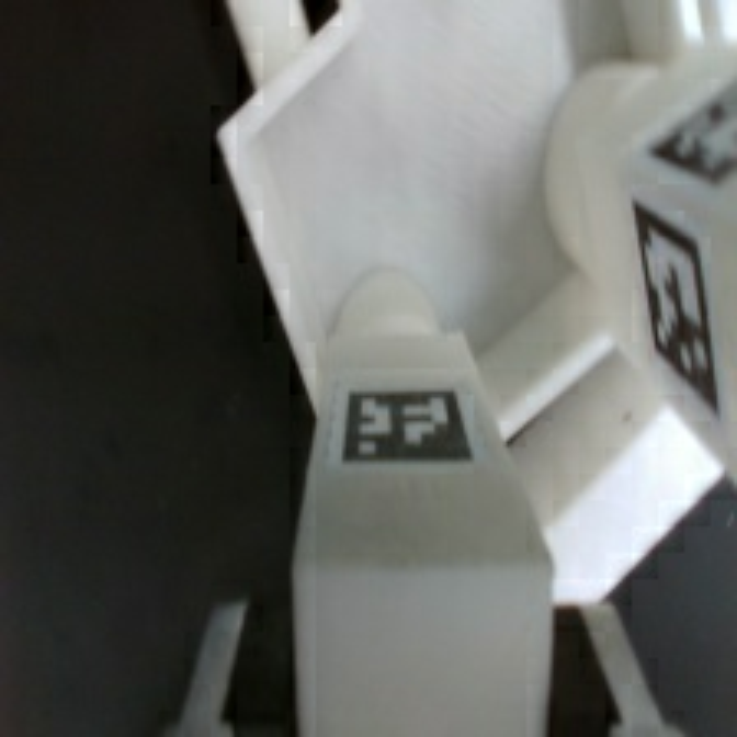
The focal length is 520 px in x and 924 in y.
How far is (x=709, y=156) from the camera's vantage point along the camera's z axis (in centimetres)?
9.0

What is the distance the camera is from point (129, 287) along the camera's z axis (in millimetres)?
148

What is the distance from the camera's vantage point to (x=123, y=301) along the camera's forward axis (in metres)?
0.149

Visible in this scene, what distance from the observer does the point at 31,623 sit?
166 mm

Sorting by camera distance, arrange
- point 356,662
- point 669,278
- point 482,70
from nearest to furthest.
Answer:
1. point 356,662
2. point 669,278
3. point 482,70

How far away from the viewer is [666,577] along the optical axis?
0.182m

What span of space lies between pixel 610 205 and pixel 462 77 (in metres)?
0.047

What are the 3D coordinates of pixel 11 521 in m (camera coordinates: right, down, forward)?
(-0.111, 0.027, 0.159)

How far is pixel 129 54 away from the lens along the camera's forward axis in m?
0.136

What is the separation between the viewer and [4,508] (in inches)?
6.21

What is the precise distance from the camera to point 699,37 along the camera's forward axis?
12.1 cm

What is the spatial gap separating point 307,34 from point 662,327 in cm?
8.8

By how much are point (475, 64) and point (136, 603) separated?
0.457 feet

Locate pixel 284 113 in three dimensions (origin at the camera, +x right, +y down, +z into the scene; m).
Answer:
(-0.024, -0.038, 0.141)

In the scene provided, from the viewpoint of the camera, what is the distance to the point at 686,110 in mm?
103

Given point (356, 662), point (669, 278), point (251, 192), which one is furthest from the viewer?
point (251, 192)

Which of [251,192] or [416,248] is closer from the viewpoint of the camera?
[251,192]

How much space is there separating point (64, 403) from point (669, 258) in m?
0.157

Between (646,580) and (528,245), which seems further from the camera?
(646,580)

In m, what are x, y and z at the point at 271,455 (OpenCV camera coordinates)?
(-0.032, 0.016, 0.161)

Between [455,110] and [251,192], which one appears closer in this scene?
[251,192]

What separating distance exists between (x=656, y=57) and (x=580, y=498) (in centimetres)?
6.8

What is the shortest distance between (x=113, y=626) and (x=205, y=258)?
77 mm
